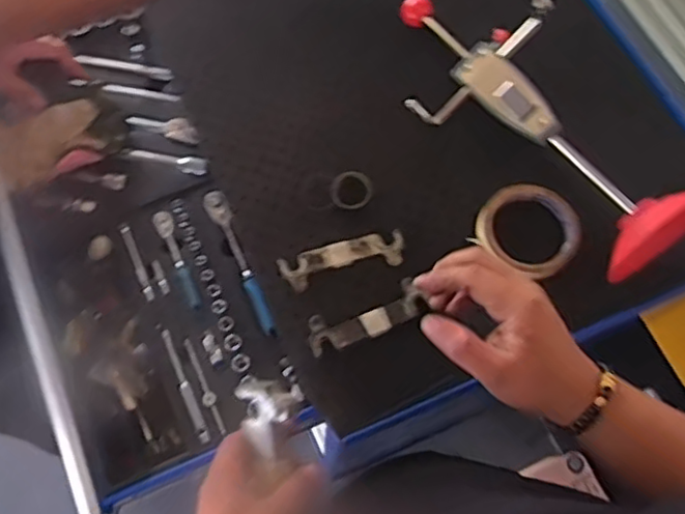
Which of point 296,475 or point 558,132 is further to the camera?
point 558,132

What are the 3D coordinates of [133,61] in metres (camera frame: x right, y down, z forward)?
(-0.258, -0.241, 0.807)

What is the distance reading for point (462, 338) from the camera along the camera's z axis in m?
0.463

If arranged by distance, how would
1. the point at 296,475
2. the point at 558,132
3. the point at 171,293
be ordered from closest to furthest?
the point at 296,475 < the point at 558,132 < the point at 171,293

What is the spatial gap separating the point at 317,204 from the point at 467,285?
0.759 ft

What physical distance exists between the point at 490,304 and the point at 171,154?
0.458 meters

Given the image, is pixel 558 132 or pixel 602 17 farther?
pixel 602 17

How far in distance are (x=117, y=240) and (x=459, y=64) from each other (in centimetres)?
41.8

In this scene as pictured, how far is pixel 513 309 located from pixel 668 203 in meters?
0.208

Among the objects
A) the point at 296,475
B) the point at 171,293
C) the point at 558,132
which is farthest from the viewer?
the point at 171,293

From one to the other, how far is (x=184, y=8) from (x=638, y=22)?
519 millimetres

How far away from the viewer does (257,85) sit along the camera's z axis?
70.0 centimetres

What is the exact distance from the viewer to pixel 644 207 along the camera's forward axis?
611mm

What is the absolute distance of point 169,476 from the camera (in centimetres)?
64.6

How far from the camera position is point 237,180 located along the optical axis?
67.6 cm

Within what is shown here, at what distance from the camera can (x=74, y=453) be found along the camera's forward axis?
24.80 inches

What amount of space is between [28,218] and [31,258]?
51 millimetres

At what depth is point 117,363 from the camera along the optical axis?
0.689 m

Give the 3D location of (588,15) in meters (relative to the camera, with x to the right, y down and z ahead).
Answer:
(0.267, -0.264, 0.746)

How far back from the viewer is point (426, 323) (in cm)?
47.6

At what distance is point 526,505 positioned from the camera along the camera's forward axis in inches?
16.62

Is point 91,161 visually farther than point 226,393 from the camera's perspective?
Yes

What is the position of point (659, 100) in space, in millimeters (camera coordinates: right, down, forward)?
(329, -164, 718)
